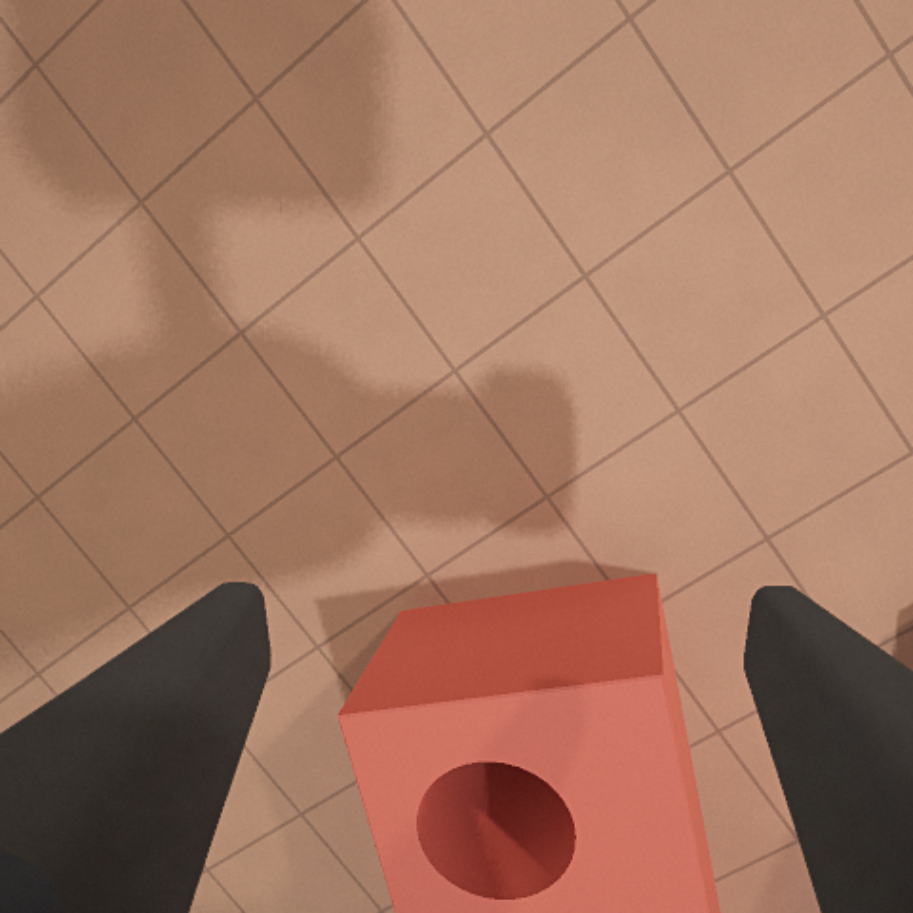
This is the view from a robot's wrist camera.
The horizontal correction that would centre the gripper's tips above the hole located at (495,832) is 6.5 cm.
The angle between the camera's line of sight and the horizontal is 71 degrees.
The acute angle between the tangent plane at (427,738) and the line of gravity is 90 degrees.
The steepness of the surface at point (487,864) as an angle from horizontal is 90 degrees.
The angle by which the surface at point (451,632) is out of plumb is 0 degrees.
